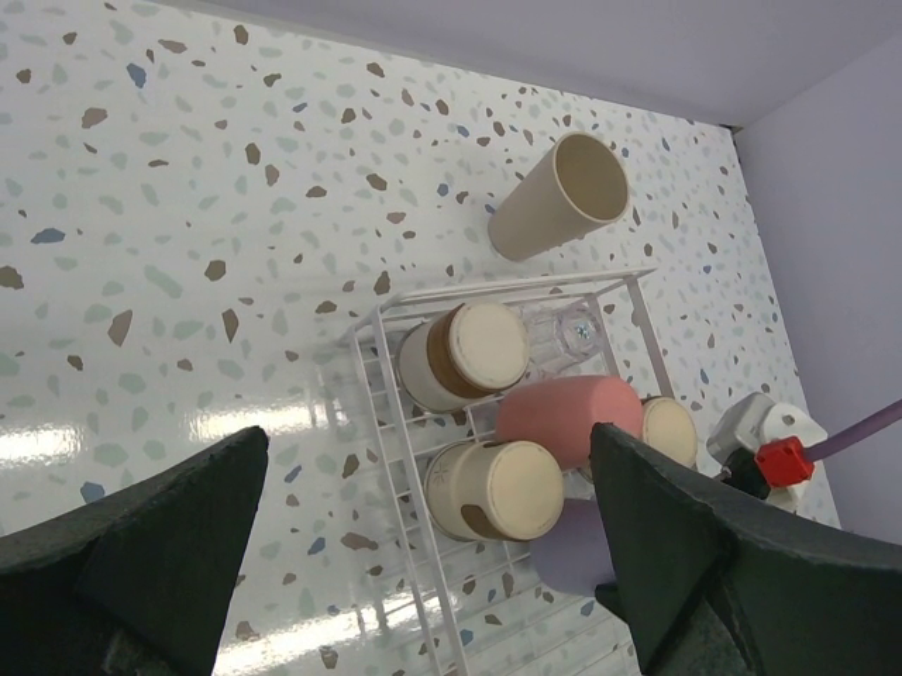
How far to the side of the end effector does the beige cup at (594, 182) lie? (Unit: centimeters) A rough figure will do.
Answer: right by 14 cm
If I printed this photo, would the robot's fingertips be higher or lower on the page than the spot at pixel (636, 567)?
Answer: higher
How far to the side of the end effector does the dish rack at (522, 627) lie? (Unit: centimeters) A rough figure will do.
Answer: right by 6 cm
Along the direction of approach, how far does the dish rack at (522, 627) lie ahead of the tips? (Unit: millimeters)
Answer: approx. 53 mm
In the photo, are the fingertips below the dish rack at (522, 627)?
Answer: no
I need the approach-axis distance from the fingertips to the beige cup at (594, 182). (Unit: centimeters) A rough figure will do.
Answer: approx. 38 cm
